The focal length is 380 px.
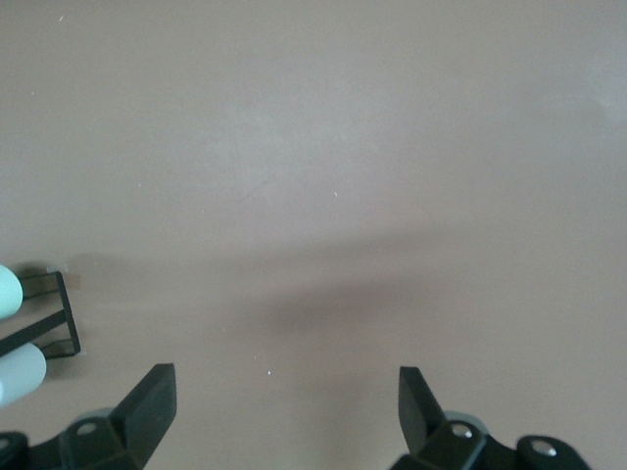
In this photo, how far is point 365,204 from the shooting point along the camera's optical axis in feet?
1.854

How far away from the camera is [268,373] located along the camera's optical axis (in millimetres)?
597

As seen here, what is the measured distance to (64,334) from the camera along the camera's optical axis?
0.572 m

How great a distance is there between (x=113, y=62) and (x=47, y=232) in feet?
0.873

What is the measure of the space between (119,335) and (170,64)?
411 mm

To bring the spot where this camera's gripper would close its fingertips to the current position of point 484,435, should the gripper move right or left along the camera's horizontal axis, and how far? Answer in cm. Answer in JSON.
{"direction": "right", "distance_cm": 5.8}

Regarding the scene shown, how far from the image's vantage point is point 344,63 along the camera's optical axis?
53.6cm

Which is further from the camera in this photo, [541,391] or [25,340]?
[541,391]

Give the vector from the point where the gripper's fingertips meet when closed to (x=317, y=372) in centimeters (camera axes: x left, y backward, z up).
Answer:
(-1.4, -43.6, -15.6)

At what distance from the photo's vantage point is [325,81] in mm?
539

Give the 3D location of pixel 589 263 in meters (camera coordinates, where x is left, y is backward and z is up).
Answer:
(-0.429, -0.589, -0.043)

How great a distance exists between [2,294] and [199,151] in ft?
0.998

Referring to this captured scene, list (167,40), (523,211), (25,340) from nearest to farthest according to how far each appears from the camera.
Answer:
(25,340)
(167,40)
(523,211)

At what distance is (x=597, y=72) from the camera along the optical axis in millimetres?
549

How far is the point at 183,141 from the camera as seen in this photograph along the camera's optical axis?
545 millimetres

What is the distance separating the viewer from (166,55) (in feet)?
1.731

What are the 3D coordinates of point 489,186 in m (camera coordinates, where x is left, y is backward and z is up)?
(-0.261, -0.567, 0.075)

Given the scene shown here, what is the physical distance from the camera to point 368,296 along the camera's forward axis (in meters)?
0.585

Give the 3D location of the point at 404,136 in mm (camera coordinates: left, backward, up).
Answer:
(-129, -553, 146)

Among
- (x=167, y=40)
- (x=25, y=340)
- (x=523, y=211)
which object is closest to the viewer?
(x=25, y=340)

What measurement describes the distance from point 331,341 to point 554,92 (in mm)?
500

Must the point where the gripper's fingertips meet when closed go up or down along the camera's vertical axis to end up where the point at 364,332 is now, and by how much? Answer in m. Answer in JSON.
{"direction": "down", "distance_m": 0.090}

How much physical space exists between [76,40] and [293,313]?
0.496 meters

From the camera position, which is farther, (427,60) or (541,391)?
(541,391)

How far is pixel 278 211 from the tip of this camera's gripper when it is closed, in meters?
0.413

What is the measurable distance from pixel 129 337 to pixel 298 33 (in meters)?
0.516

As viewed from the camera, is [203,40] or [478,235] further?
[478,235]
